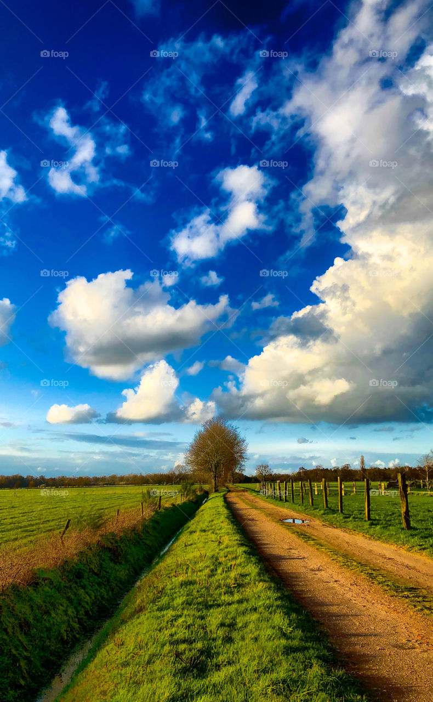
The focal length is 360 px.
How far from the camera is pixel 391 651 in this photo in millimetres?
6234

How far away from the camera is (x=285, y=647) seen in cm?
628

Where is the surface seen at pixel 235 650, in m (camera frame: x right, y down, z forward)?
(0.35, 5.38, 6.43)

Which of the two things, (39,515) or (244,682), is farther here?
(39,515)

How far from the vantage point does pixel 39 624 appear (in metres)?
10.7

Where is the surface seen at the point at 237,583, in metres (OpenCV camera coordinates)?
(0.60, 6.56, 10.09)

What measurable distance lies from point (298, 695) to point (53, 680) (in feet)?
26.1

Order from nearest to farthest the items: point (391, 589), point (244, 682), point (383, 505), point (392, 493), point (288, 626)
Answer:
point (244, 682)
point (288, 626)
point (391, 589)
point (383, 505)
point (392, 493)

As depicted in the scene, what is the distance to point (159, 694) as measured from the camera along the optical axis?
17.8ft

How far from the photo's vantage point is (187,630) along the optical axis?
738cm

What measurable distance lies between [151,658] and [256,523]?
17.9m

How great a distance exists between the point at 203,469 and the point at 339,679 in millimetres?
65188

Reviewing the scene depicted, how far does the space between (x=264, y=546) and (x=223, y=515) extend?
377 inches

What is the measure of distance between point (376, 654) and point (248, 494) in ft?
187

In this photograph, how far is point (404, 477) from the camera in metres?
19.3

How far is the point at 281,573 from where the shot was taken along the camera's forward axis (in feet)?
36.8

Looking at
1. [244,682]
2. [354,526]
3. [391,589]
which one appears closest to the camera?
[244,682]

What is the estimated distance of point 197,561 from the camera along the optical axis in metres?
13.2

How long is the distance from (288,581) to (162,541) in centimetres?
1690

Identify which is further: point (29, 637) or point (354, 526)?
point (354, 526)

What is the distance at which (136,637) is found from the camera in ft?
25.3

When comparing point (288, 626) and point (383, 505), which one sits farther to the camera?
point (383, 505)

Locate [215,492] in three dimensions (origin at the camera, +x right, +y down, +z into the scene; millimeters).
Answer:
(-251, 25867, 65500)
